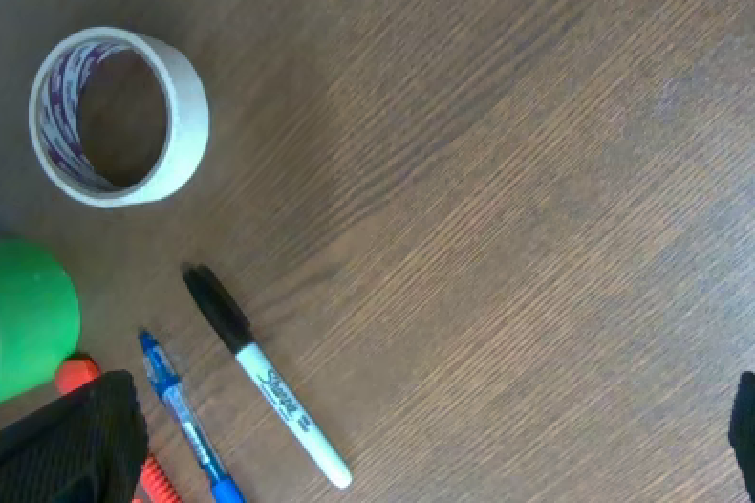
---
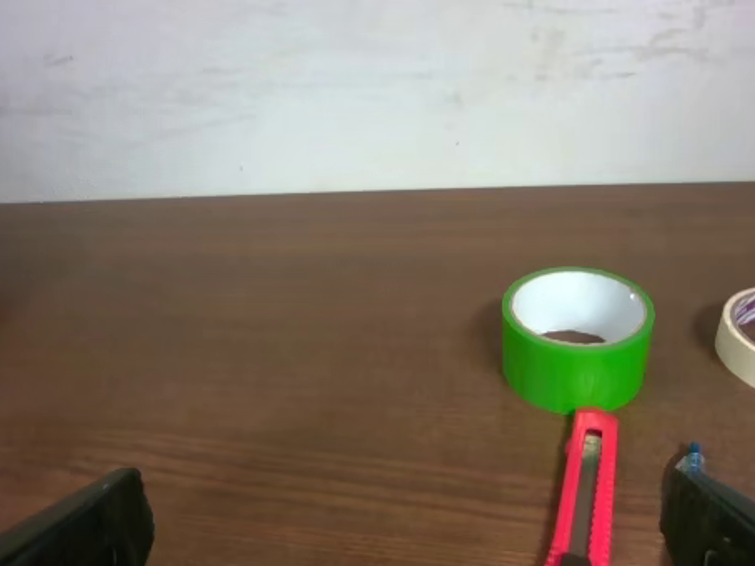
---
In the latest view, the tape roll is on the right.
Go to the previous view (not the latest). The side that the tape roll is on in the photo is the left.
